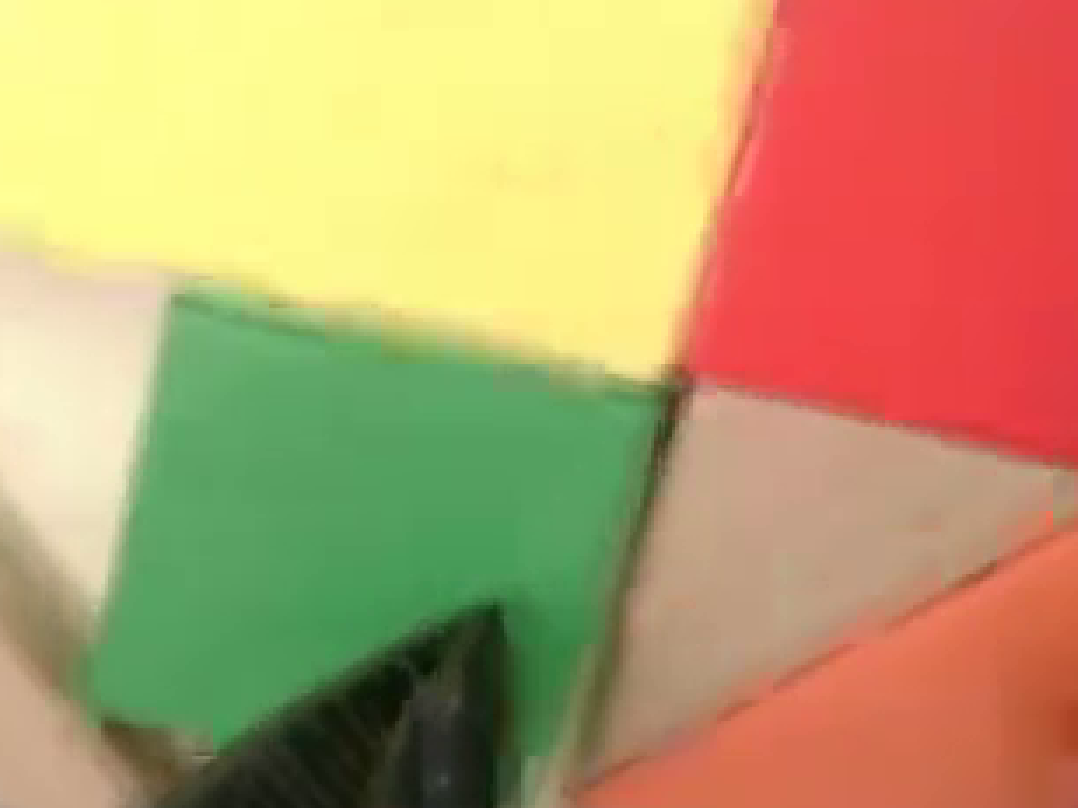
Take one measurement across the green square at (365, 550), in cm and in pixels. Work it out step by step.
Physical span ~ 3.6 cm
Opposite edges: (132, 502), (611, 602)
Span in pixels = sqrt((611 - 132)**2 + (602 - 502)**2) = 489 px
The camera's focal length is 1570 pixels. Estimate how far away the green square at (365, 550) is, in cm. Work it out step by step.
Depth = focal length * physical span / span in pixels = 1570 * 3.6 / 489 = 11.6 cm
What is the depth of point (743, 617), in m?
0.120
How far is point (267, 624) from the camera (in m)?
0.118
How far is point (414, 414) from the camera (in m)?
0.113
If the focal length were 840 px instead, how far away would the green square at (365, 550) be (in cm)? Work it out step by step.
Depth = focal length * physical span / span in pixels = 840 * 3.6 / 489 = 6.2 cm
